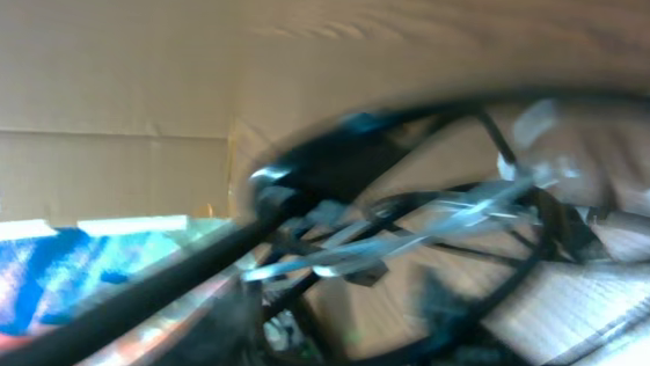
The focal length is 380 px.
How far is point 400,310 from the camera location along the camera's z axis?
0.372m

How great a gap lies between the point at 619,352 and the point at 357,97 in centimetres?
31.9

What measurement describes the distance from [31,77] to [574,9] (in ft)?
2.883

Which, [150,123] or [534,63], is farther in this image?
[150,123]

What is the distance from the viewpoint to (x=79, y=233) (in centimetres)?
86.5

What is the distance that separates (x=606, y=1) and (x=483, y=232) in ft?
0.519

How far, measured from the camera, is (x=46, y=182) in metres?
0.795

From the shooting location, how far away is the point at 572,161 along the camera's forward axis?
0.730 feet

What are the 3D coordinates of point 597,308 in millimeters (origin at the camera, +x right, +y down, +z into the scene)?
(155, 71, 214)

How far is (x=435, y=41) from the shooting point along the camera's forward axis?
1.047 ft

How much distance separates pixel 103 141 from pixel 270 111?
0.407m

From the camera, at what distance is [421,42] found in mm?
334

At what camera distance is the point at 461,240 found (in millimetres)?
297

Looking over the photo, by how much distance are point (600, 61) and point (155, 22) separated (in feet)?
2.657

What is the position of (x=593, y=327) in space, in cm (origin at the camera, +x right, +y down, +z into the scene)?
(15.4, 8.3, 21.6)

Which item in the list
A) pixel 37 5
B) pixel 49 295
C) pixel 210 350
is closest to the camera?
pixel 210 350

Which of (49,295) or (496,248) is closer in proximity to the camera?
(496,248)

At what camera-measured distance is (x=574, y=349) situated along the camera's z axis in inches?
8.91

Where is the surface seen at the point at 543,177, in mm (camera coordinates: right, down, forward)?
(139, -3, 237)

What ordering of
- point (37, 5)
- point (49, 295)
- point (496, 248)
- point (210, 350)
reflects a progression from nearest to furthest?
1. point (210, 350)
2. point (496, 248)
3. point (37, 5)
4. point (49, 295)

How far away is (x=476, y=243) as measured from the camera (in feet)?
0.938

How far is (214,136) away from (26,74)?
1.249 ft

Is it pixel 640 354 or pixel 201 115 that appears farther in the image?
pixel 201 115
